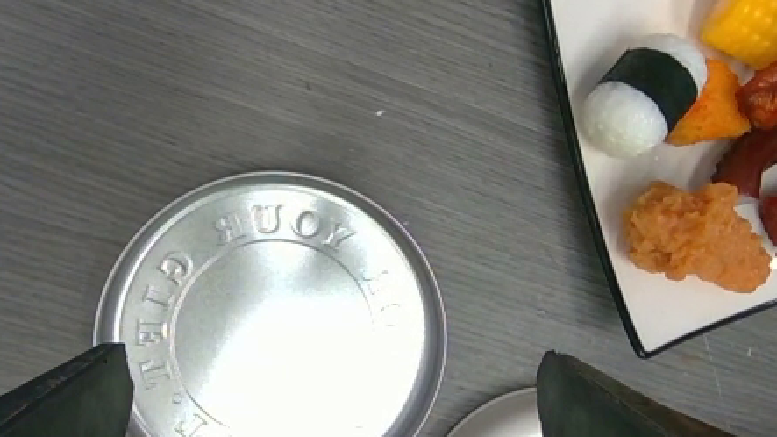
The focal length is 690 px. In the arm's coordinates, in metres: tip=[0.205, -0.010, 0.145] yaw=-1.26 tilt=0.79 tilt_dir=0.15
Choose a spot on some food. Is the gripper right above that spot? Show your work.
Food: at (683, 232)
Going straight down, the gripper lands at: (282, 290)
Gap right in the picture ≈ 0.142 m
Gap up in the picture ≈ 0.027 m
Picture right, in the arm's axes = (cos(yaw), sin(yaw)) = (cos(-1.26), sin(-1.26)) = (0.306, -0.952)
Picture up, in the arm's axes = (-sin(yaw), cos(yaw)) = (0.952, 0.306)
Move = gap right × picture right + gap up × picture up = 0.142 × (0.306, -0.952) + 0.027 × (0.952, 0.306) = (0.069, -0.127) m
Target = tip + move = (0.205, -0.010) + (0.069, -0.127) = (0.274, -0.137) m
Distance to move = √(0.069² + (-0.127)²) = 0.145 m
Lined up (within 0.02 m)? 0.145 ≥ 0.02, so no
